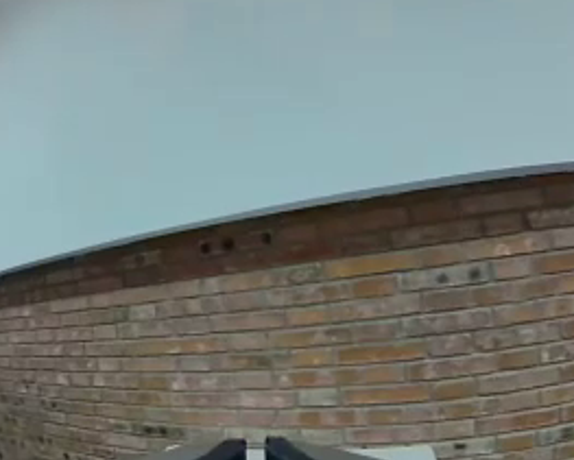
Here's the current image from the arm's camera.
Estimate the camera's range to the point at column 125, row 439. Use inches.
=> 38.3 inches
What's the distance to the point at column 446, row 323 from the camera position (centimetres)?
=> 81.0 centimetres
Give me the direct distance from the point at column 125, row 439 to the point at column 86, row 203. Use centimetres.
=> 85.8 centimetres
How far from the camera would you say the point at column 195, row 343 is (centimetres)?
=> 95.5 centimetres
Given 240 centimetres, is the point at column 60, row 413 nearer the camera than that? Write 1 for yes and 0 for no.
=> 1
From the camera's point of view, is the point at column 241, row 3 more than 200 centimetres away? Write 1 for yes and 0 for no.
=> 0
